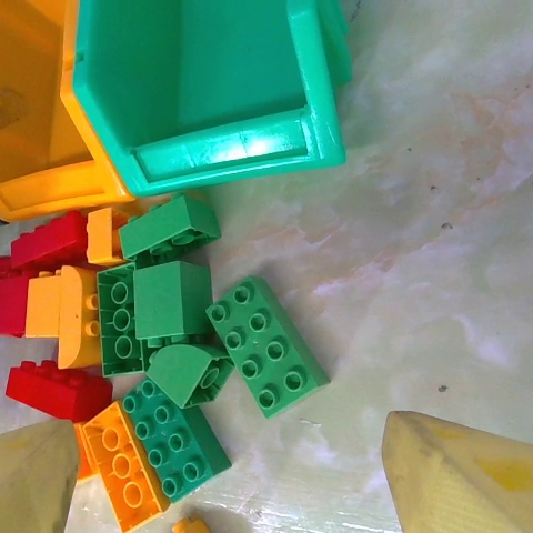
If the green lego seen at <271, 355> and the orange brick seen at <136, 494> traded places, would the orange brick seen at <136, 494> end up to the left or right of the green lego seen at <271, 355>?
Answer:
right
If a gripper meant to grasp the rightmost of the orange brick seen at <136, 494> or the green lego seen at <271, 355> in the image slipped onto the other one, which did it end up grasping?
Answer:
the orange brick
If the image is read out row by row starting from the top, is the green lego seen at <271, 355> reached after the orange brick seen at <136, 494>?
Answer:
no
